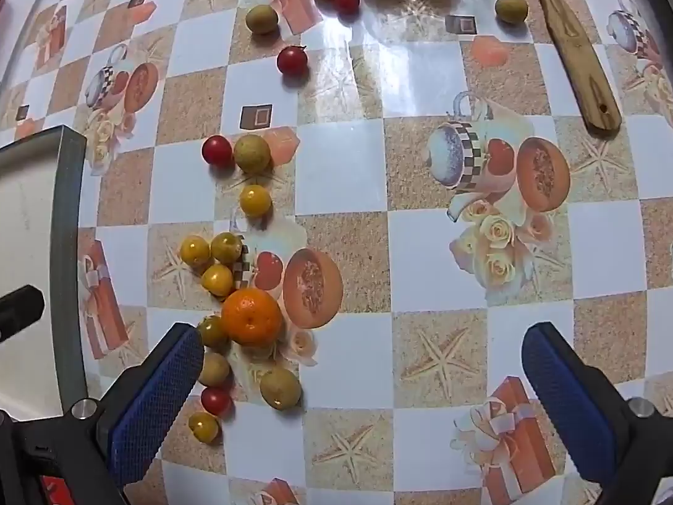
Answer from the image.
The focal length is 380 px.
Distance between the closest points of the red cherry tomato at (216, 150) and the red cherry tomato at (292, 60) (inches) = 2.6 in
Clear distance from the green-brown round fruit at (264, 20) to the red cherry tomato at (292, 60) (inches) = 1.4 in
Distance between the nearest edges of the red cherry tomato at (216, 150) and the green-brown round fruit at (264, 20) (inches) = 3.8 in
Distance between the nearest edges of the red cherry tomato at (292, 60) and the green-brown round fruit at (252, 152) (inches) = 2.1 in
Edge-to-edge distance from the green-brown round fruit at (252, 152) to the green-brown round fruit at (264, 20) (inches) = 3.9 in
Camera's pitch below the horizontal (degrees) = 79 degrees
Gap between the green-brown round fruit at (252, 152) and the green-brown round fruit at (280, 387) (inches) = 5.3 in
